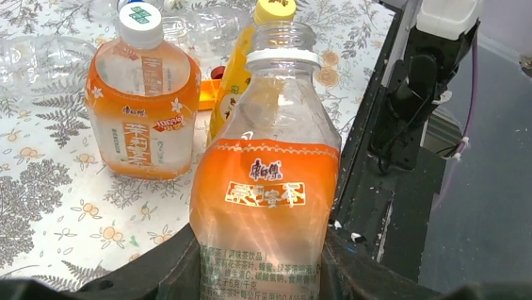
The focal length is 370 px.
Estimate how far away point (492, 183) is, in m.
0.542
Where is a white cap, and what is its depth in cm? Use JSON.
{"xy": [140, 27], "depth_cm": 25.6}
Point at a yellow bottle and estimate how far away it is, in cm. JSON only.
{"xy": [276, 5], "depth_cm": 27.3}
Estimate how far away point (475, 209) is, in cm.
51.2
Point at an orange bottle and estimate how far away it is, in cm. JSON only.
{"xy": [142, 94], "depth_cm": 29.1}
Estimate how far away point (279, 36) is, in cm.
14.2
